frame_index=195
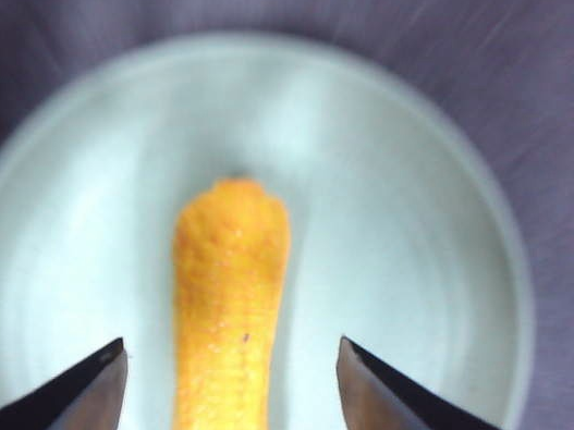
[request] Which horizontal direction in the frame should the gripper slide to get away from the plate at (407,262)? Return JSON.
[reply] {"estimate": "left"}
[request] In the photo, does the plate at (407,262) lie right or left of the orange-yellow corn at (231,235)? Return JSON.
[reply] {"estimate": "right"}
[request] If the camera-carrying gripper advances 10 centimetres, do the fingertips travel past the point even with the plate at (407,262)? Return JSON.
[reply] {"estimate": true}
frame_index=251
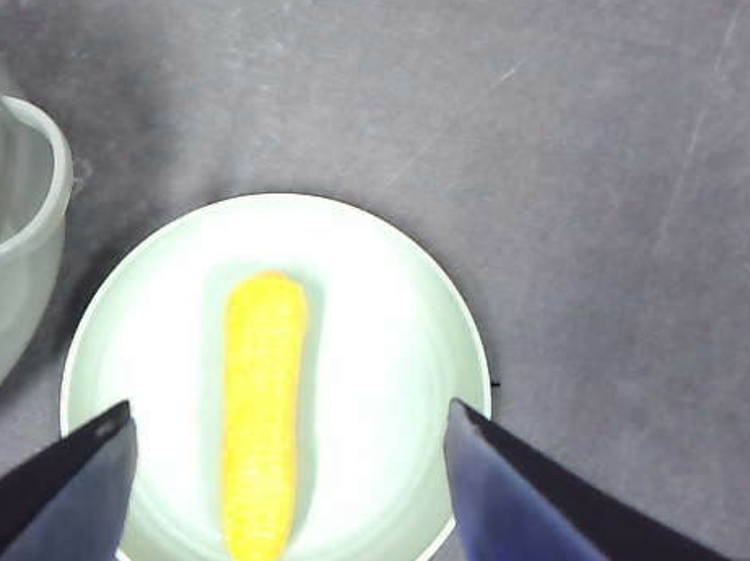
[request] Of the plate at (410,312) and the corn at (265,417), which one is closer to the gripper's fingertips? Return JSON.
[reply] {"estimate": "corn"}
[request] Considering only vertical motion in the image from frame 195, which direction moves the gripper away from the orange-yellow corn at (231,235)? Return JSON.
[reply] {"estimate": "down"}
